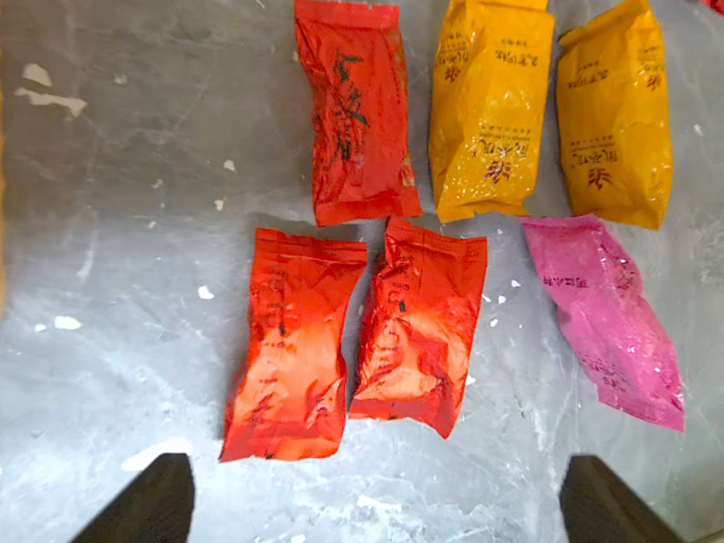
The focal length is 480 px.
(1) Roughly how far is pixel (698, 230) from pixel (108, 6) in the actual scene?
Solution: 39.7cm
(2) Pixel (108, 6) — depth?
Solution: 19.4cm
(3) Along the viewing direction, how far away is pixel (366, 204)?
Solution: 22.2cm
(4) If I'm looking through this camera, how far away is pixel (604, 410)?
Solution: 32.5cm
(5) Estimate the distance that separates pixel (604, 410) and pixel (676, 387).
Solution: 6.0cm
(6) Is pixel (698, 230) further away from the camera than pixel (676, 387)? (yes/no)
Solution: Yes
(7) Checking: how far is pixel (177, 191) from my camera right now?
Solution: 21.3cm
